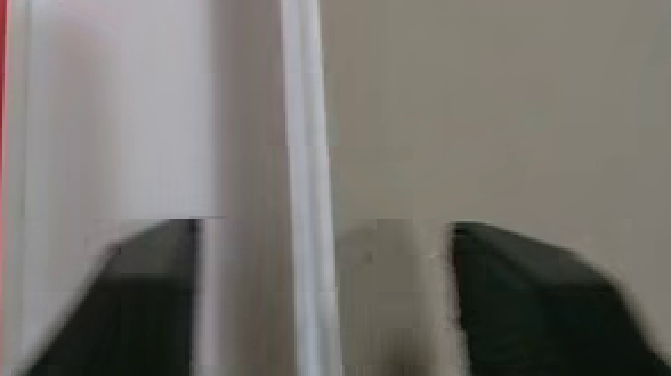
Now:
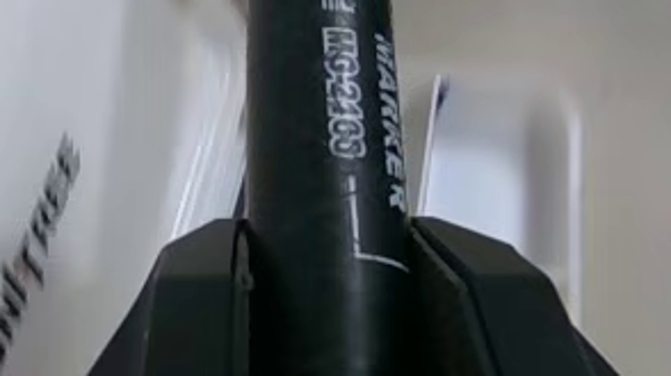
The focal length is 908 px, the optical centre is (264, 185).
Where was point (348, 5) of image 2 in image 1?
moved
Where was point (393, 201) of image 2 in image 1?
out of view
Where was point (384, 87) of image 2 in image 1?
moved
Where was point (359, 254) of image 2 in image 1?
moved
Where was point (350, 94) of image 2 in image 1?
moved
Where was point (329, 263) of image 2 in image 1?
moved
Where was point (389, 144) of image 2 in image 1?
moved
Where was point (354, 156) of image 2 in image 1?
moved
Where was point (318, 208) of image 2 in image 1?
moved
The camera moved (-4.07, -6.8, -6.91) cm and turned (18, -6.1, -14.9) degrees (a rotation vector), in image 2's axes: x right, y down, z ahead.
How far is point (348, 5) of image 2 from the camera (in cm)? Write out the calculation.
In image 1: it moved, so can't triangulate
Estimated depth ~ 10.8 cm
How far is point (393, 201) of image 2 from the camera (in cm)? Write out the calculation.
In image 1: out of view, so can't triangulate
Estimated depth ~ 9.7 cm
